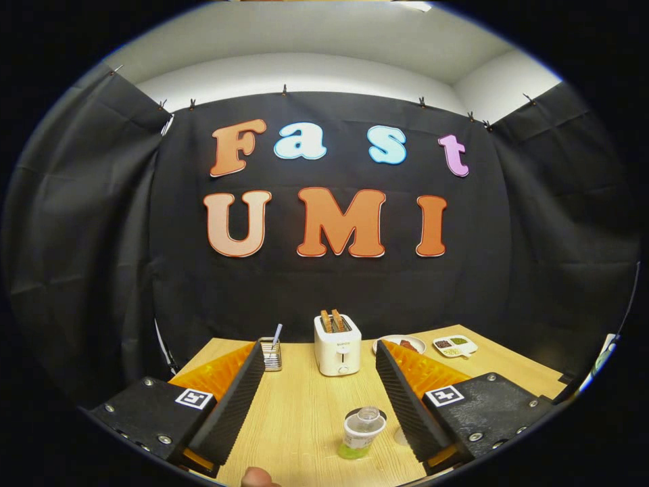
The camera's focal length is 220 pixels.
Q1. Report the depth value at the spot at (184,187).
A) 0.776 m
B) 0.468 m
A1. A

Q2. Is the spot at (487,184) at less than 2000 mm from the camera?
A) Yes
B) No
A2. A

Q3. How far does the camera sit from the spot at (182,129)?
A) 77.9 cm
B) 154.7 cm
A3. A

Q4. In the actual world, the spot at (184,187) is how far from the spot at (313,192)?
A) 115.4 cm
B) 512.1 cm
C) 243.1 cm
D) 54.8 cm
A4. D

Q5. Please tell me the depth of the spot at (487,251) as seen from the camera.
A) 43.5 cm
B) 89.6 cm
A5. B

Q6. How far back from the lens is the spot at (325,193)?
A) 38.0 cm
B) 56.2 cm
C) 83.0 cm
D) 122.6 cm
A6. C

